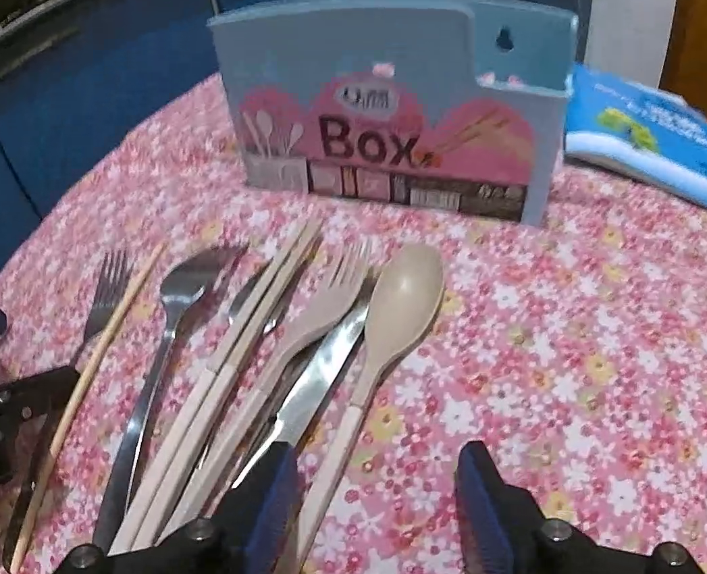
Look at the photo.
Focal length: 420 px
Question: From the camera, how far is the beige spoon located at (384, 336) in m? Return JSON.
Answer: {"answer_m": 0.158}

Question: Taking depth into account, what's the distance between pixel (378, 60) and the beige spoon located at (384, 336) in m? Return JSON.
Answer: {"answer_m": 0.125}

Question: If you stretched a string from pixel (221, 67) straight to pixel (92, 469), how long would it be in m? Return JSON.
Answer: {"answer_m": 0.215}

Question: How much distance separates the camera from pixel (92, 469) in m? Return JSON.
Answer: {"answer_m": 0.135}

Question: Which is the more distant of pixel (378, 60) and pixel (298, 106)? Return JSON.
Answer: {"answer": "pixel (298, 106)"}

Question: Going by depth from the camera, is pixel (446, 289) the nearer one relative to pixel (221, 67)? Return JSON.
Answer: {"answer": true}

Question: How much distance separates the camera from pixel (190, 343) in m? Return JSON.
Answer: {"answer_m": 0.174}

